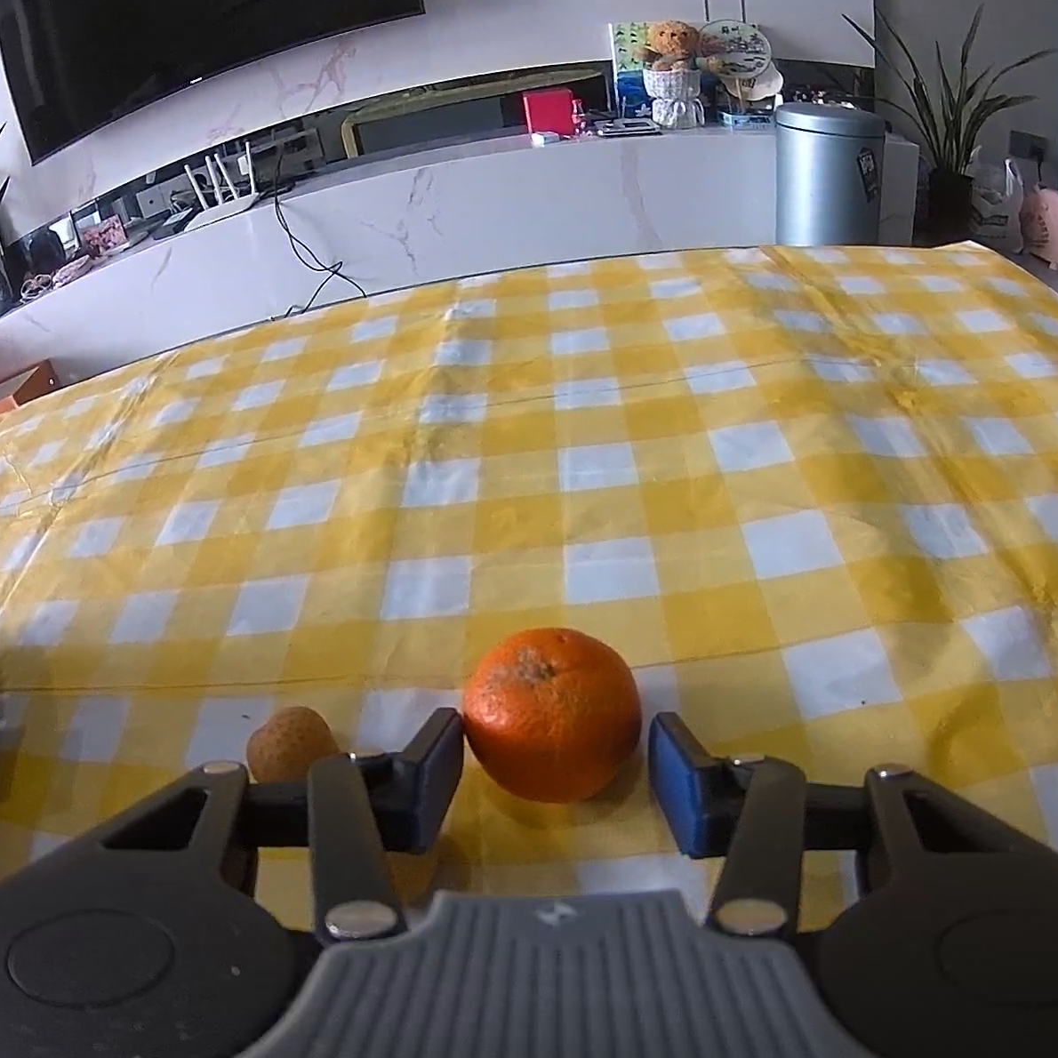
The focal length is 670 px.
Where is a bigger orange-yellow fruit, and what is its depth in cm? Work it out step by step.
Location: (550, 701)
Edges: (463, 715), (640, 715)
Size in the image = 640 − 463 = 177 px
Actual size ≈ 3.8 cm
Depth = focal length × actual size ÷ size in the image = 670 × 3.8 ÷ 177 = 14.4 cm
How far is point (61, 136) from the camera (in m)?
1.17
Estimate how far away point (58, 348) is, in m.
1.48
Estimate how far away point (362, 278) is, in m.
1.50
